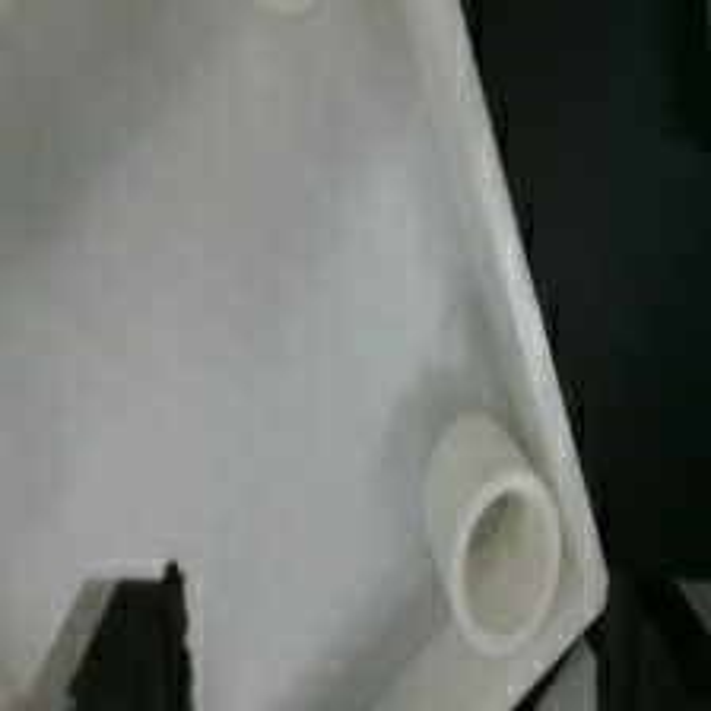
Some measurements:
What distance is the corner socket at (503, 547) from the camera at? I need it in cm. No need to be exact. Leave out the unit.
17
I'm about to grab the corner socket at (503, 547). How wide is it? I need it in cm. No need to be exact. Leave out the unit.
4
